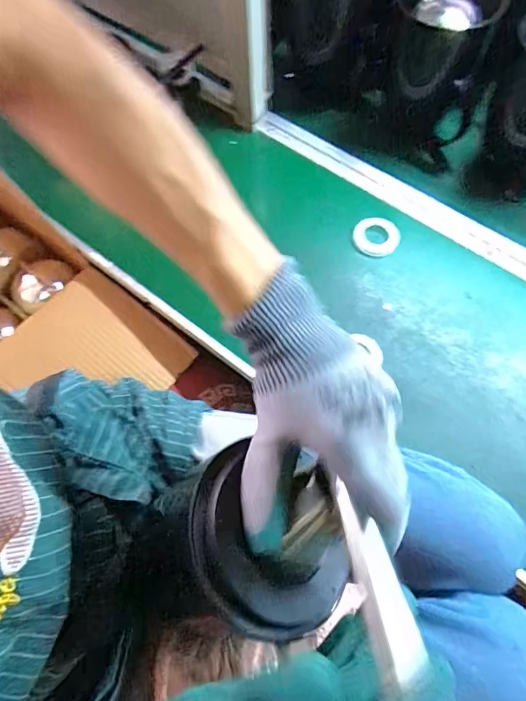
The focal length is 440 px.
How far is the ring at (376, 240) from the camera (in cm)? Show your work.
Endpoints: (351, 237), (400, 237)
True size ≈ 6.8 cm
Size in pixels = 400 − 351 = 49 px
Depth = focal length × true size ÷ size in pixels = 440 × 6.8 ÷ 49 = 61.1 cm
